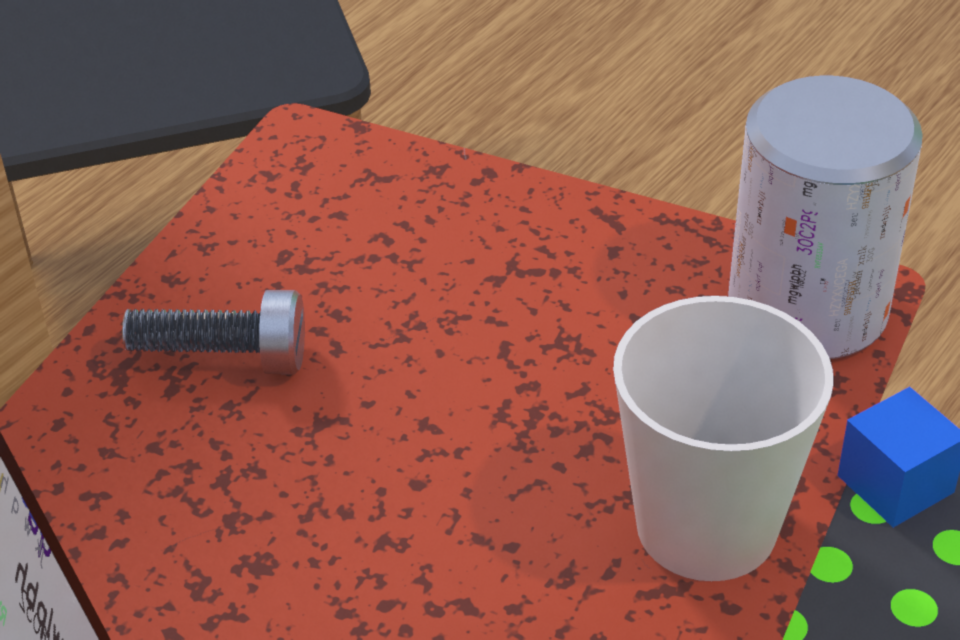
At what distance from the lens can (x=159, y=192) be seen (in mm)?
2375

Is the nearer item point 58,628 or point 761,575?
point 58,628

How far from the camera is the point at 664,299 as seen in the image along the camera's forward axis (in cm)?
82.1

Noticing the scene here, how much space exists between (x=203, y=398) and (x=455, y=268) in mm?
141

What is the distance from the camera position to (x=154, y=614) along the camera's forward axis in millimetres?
693

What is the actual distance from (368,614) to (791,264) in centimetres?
23.5

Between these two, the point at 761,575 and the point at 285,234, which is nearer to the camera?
the point at 761,575

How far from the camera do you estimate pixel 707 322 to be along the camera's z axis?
691mm

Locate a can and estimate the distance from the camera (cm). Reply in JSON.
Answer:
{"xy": [825, 206], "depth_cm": 72.3}

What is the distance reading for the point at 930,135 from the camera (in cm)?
242.8

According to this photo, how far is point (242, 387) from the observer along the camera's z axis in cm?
78.5

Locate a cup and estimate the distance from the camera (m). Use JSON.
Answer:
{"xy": [717, 399], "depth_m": 0.713}

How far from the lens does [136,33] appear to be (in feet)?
6.03

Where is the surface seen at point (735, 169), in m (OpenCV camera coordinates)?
(0.350, -0.206, 2.383)

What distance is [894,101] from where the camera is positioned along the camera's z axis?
74.6 centimetres

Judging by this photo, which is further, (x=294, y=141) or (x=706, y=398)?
(x=294, y=141)

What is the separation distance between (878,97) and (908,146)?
35mm

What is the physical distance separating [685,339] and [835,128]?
0.389 feet

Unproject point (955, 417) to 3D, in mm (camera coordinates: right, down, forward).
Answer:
(557, 114, 2037)
